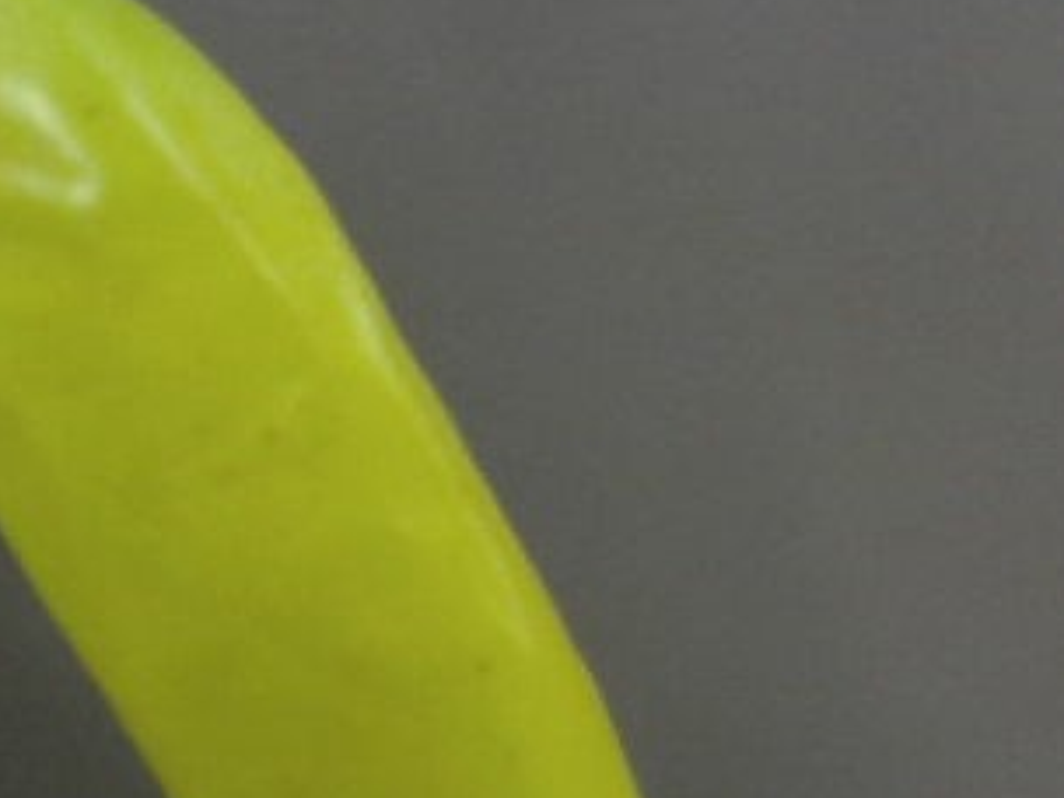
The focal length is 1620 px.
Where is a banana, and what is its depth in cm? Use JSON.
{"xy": [197, 267], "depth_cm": 14.9}
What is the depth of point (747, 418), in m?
0.40
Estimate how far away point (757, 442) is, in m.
0.40
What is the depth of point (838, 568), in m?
0.41
